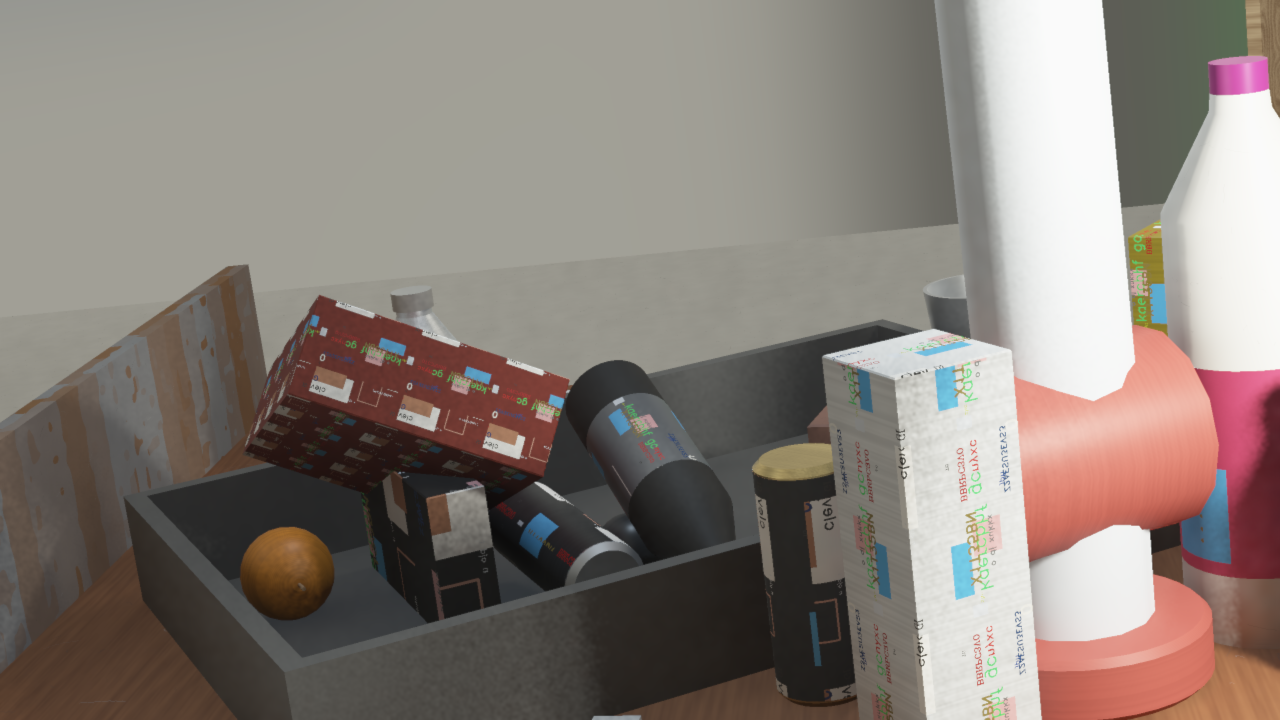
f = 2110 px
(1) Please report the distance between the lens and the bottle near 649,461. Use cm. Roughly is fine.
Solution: 129 cm
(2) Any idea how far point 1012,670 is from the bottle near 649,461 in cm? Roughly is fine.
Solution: 33 cm
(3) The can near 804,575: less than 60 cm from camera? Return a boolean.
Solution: false
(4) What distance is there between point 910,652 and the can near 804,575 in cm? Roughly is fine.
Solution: 11 cm
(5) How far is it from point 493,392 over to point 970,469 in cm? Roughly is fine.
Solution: 34 cm
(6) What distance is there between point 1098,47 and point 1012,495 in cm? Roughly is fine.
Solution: 23 cm
